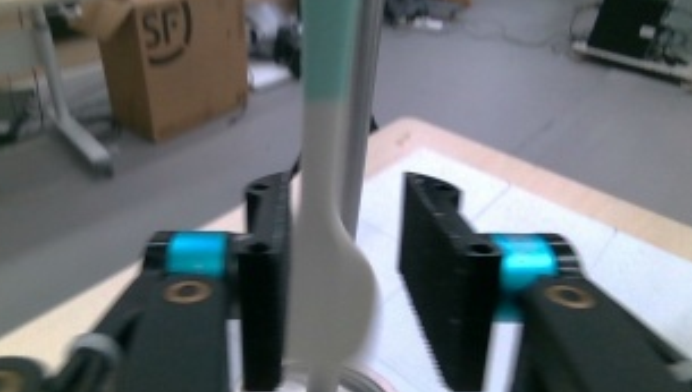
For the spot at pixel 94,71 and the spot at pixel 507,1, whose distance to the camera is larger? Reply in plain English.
I think the spot at pixel 507,1.
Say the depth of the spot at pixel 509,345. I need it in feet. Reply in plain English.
It's 1.4 feet away.
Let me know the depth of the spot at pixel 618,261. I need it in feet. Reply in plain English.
About 1.8 feet from the camera.
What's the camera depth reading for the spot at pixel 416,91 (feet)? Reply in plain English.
Estimated at 8.3 feet.
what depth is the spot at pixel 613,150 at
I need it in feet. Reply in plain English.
I'd say 7.1 feet.
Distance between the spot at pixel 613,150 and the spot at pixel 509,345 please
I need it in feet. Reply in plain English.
Close to 6.6 feet.
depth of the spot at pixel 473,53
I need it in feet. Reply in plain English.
10.1 feet or so.
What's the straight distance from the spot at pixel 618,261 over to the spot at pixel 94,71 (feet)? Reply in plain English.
approx 8.2 feet
